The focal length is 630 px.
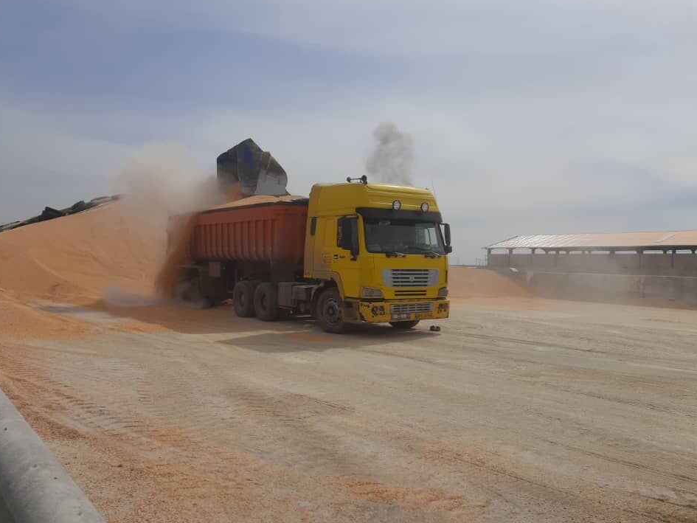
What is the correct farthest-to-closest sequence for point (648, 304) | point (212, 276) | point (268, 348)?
point (648, 304) → point (212, 276) → point (268, 348)

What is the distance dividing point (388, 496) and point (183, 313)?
47.2 feet

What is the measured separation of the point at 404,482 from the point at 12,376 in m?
6.01

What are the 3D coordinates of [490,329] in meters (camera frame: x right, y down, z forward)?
(3.40, 1.63, 15.18)

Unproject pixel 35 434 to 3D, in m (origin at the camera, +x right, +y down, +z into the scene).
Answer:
(-1.48, 0.82, 2.93)

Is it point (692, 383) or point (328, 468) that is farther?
point (692, 383)

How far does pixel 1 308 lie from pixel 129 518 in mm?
13401

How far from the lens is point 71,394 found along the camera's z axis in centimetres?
755

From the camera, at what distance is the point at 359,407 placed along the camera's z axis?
23.9ft

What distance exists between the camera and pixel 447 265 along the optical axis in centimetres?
1443

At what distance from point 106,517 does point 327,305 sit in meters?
10.2

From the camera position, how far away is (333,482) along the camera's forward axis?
16.2 feet

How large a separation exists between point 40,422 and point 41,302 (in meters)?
16.0

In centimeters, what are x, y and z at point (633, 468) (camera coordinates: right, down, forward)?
(239, 174, 535)

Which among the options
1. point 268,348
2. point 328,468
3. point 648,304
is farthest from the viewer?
point 648,304

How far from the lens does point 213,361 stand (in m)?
10.2

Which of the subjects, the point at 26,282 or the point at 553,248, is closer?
the point at 26,282

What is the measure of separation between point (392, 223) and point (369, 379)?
5.45 metres

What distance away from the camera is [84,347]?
11339 millimetres

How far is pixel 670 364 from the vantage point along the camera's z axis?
1070 cm

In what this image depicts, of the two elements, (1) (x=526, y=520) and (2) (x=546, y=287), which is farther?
(2) (x=546, y=287)

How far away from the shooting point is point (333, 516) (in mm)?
4323

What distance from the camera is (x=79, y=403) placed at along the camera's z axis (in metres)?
7.14
